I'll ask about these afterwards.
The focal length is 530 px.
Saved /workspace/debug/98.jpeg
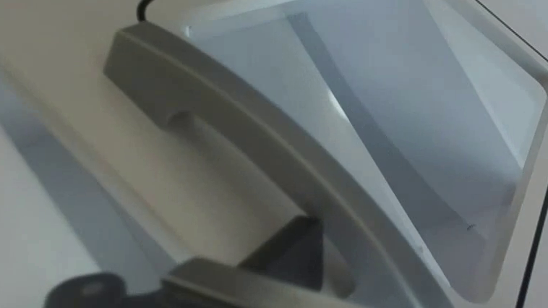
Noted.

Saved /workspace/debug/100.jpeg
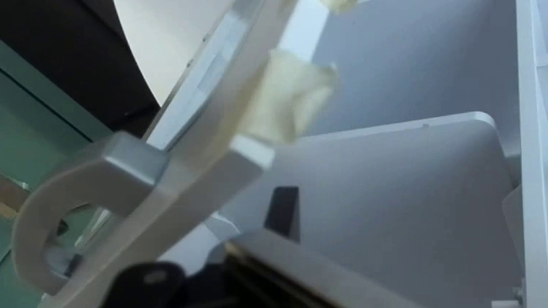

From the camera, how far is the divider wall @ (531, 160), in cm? Roughly 21.1 cm.
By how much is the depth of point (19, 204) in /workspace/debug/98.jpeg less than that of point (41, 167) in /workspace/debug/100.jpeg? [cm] 143.8 cm.
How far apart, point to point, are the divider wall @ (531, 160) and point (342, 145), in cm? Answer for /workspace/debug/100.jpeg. Roughly 11.8 cm.
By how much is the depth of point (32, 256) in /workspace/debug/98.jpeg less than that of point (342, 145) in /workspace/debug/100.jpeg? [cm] 14.3 cm.
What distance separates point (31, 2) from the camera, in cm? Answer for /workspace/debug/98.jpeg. Roughly 17.4 cm.
